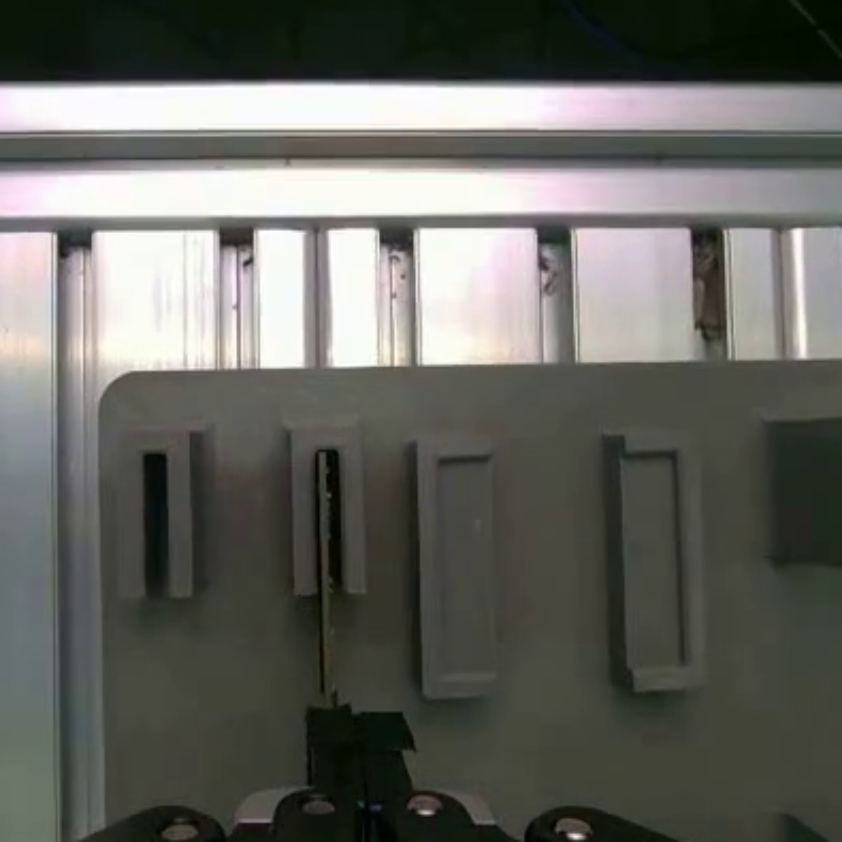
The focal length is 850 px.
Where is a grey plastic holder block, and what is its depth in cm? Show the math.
Location: (653, 506)
Opposite edges: (649, 430), (659, 692)
Apparent span = √((659 - 649)² + (692 - 430)²) = 262 px
True span ≈ 5.9 cm
Distance from the camera = focal length × true span / apparent span = 850 × 5.9 / 262 = 19.1 cm
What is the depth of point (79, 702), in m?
0.20
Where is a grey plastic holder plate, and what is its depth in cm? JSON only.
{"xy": [706, 691], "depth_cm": 20.0}
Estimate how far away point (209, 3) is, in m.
1.05
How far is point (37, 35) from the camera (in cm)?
104.7
